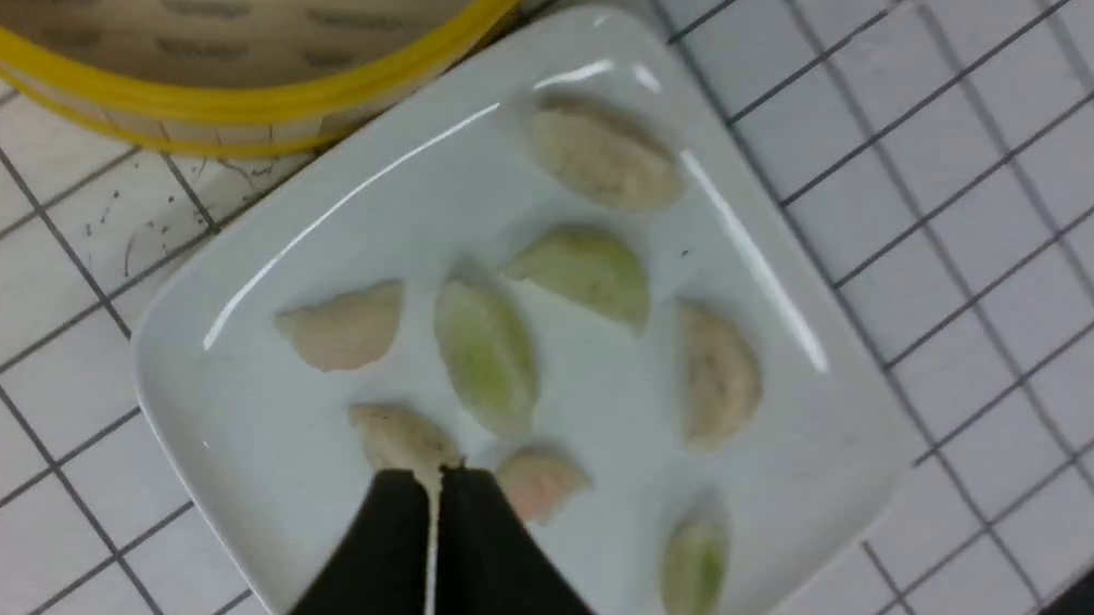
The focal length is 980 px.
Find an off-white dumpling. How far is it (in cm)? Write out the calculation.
Position in the image: (340, 332)
Edges: (294, 348), (399, 317)
Apparent size = sqrt((399 - 294)^2 + (348 - 317)^2) = 109 px
Real size ≈ 4.0 cm
Depth = focal length * real size / apparent size = 980 * 4.0 / 109 = 36.0 cm
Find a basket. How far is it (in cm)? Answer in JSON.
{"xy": [215, 23], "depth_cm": 32.7}
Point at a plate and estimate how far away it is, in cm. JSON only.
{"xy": [427, 200], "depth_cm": 36.6}
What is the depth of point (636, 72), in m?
0.37
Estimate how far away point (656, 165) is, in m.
0.37
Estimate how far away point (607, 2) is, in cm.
38.3
